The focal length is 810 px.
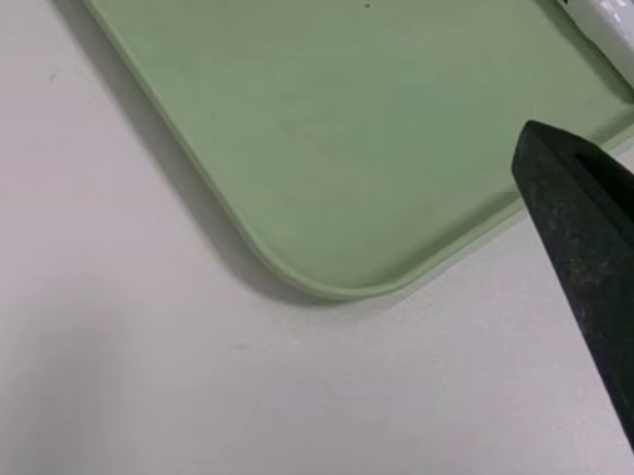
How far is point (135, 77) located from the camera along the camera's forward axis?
261 millimetres

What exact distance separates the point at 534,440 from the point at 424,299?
0.050 m

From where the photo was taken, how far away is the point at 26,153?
0.800 ft

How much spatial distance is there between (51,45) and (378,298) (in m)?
0.135

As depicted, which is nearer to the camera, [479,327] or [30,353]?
[30,353]

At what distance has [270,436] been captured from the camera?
0.237 metres

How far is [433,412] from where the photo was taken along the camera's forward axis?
251mm

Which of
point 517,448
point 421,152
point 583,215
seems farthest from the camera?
point 421,152

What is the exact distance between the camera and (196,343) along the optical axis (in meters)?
0.240

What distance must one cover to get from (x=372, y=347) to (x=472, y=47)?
0.113 metres

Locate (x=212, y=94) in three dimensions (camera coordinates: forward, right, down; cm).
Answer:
(26.4, -3.5, -4.8)

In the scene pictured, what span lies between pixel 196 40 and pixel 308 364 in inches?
4.44

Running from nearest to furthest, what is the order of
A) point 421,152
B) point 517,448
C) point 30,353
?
point 30,353 < point 517,448 < point 421,152

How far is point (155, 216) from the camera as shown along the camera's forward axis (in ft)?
0.815

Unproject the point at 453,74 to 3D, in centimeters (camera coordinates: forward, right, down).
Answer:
(28.7, 4.5, -5.6)

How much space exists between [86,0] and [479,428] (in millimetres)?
181

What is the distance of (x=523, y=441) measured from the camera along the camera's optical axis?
25.5cm

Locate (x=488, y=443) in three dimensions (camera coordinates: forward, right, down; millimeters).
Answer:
(252, 47, 59)

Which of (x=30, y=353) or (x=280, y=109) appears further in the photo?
(x=280, y=109)

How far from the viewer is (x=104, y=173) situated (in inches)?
9.77

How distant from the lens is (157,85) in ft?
0.852

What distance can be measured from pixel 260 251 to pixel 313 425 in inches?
2.06

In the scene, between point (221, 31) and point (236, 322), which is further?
point (221, 31)
